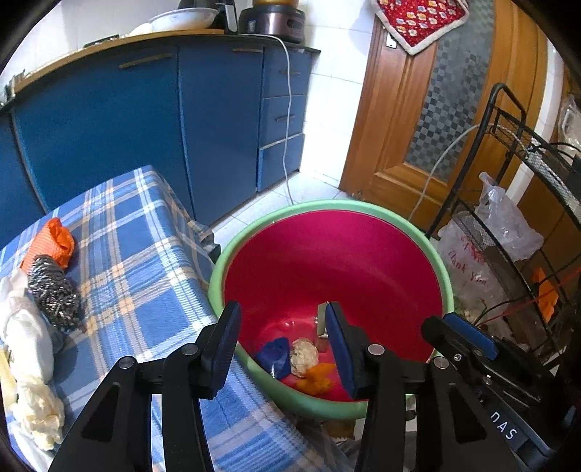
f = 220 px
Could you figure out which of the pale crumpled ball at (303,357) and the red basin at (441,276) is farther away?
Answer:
the pale crumpled ball
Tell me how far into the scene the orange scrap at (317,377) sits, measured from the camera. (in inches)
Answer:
11.5 in
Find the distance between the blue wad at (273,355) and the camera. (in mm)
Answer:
340 mm
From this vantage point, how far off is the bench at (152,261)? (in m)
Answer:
0.162 m
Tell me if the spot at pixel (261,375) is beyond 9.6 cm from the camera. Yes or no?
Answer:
yes
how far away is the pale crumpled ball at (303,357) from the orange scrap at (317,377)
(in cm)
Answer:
4.4 cm
